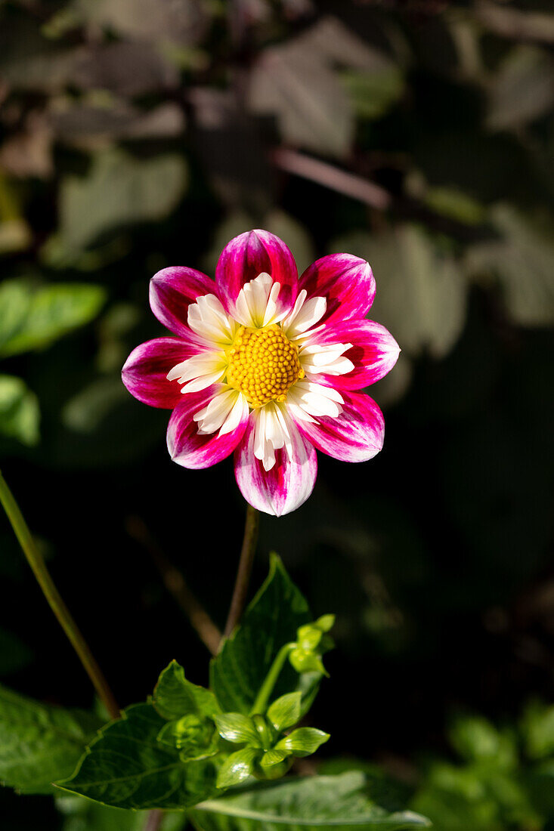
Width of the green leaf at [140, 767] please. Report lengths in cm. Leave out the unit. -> 3.6
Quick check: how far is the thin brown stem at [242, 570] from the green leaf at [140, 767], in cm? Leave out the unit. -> 7.8
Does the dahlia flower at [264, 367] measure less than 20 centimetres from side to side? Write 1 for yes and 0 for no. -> 1
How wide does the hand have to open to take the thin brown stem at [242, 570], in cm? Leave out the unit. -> 0.5
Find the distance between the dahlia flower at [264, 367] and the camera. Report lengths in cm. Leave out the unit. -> 40.7
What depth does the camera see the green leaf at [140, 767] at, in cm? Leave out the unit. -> 41.9
